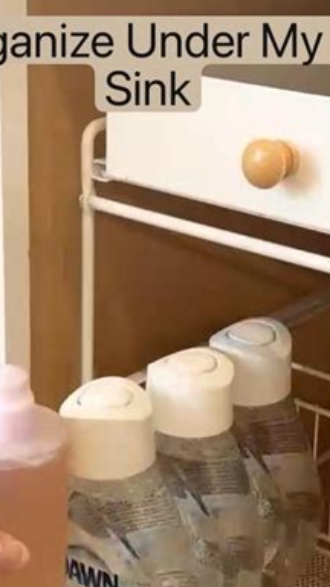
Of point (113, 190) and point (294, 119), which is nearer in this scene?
point (294, 119)

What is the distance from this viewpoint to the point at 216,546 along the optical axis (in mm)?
802

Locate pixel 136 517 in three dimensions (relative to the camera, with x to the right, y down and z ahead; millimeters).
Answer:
(-18, 146, 730)

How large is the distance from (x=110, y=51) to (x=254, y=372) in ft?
0.83

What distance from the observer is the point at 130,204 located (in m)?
0.91

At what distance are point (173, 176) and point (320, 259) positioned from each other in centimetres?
13

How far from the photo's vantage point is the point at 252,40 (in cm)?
87

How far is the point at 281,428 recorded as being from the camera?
0.88 m

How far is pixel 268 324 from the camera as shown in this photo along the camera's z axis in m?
0.87

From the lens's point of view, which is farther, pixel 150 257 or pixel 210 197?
pixel 150 257

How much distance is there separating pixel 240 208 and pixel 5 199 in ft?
0.60

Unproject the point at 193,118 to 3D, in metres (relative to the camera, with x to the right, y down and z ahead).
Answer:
(0.02, -0.12, 0.76)

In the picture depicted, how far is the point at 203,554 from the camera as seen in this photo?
2.56 feet

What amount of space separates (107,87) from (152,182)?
7 cm

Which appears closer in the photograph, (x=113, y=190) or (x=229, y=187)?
(x=229, y=187)

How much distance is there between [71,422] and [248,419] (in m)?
0.21

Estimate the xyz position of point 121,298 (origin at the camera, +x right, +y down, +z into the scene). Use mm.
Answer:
(-36, 5, 932)

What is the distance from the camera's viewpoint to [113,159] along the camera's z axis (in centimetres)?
81

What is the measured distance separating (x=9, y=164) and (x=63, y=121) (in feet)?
0.19

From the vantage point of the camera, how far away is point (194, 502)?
2.58 feet

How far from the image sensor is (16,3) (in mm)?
788
